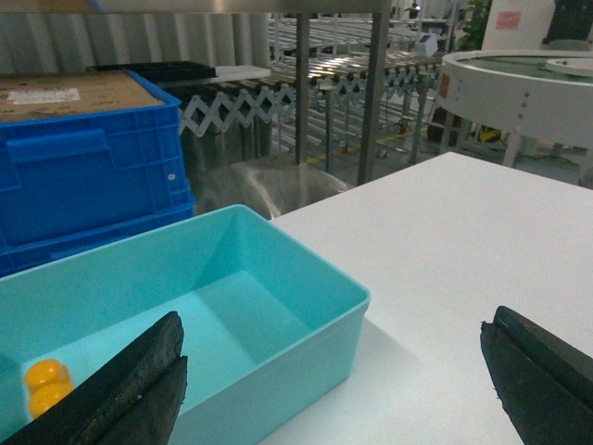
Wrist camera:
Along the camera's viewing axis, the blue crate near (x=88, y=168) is 19.8 inches out.
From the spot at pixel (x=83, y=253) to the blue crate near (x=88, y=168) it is 6.6 inches.
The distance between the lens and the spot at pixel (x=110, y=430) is 3.0 inches.
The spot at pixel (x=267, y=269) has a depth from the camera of 18.5 inches.
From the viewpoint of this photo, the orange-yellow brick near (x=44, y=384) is 12.4 inches away.
